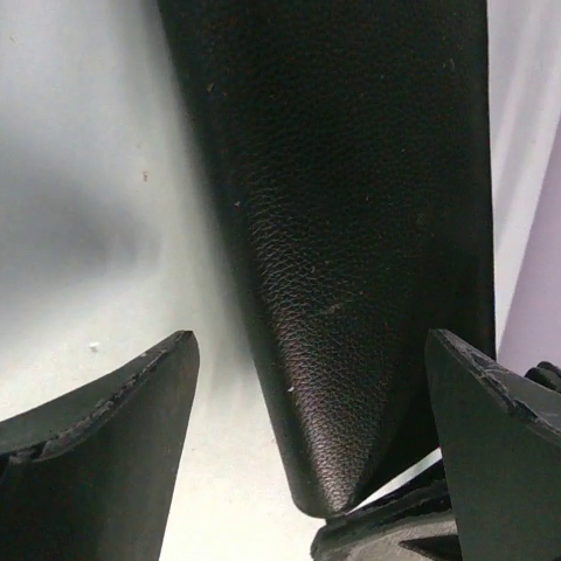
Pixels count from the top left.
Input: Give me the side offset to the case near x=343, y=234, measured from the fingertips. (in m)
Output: Right 0.010 meters.
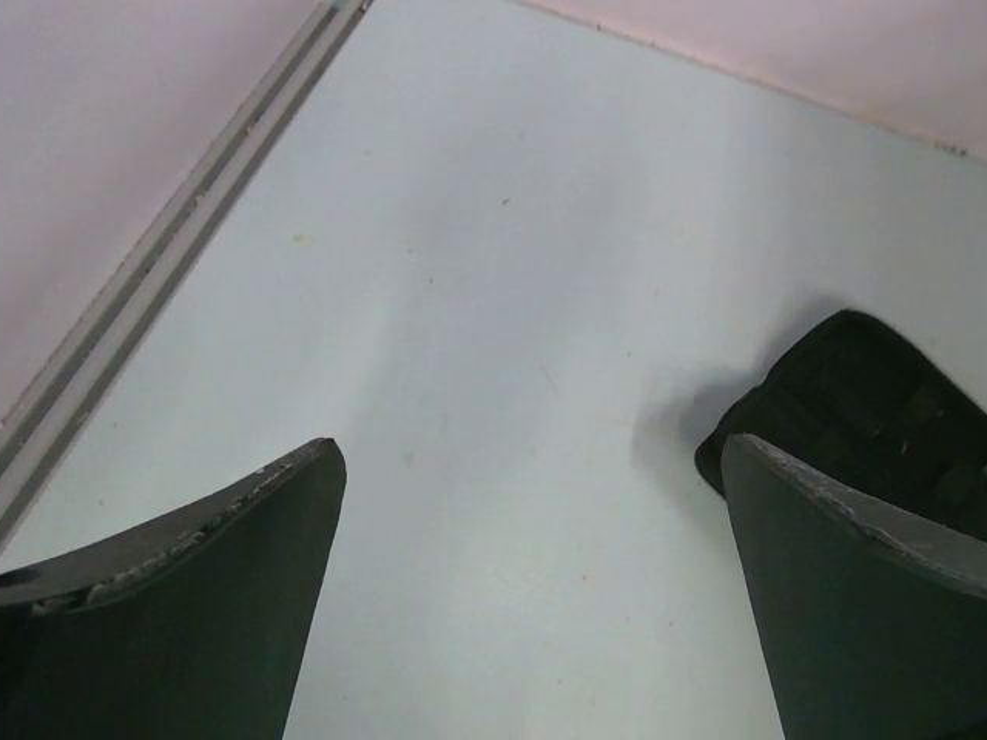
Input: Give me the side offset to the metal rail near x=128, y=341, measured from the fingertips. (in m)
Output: Left 0.244 meters.
